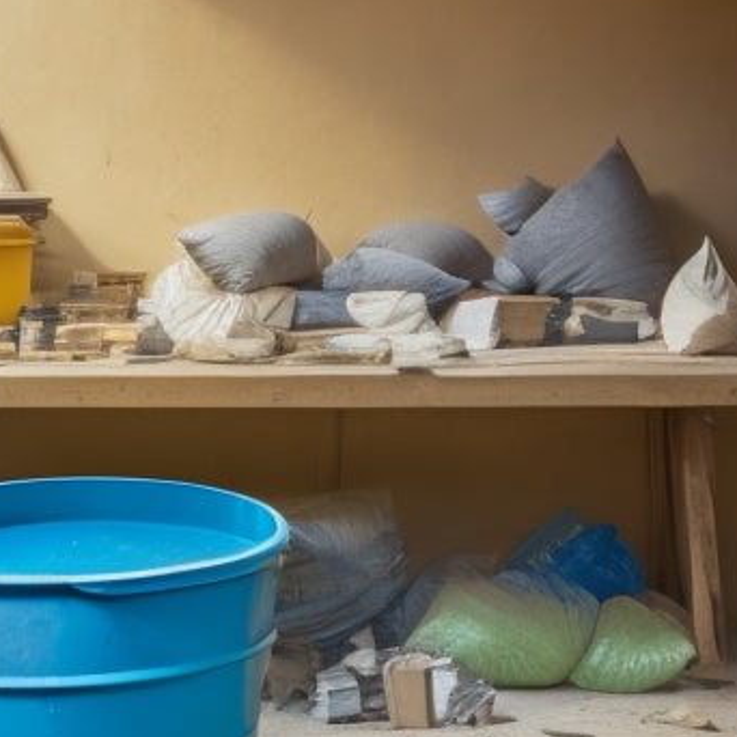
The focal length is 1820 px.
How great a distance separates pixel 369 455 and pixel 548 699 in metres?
1.16

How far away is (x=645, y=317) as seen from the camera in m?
5.36

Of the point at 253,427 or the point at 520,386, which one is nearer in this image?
the point at 520,386

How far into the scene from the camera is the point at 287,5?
558cm

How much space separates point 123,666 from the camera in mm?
3332

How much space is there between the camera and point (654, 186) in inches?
228

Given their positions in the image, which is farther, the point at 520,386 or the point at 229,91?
the point at 229,91

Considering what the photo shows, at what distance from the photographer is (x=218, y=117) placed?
5.55 meters

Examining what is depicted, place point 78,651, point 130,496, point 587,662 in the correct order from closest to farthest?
point 78,651, point 130,496, point 587,662

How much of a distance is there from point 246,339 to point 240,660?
144 cm

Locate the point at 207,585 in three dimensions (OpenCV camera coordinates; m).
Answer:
(-0.30, 0.41, 3.40)

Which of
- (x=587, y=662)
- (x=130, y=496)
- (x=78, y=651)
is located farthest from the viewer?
(x=587, y=662)

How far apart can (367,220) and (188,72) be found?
70 centimetres

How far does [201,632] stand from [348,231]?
2403mm

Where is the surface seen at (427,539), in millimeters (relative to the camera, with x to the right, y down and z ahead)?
(188, 544, 5758)

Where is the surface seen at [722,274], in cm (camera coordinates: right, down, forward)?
(99, -26, 509)

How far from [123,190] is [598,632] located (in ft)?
6.36

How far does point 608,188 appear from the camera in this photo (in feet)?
18.1

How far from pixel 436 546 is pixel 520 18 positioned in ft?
5.50

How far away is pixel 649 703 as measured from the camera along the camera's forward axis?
4.81 meters

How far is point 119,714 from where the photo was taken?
11.0 feet

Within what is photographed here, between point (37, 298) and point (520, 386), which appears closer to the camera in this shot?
point (520, 386)

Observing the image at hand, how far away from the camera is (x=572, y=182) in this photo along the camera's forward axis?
18.6 ft
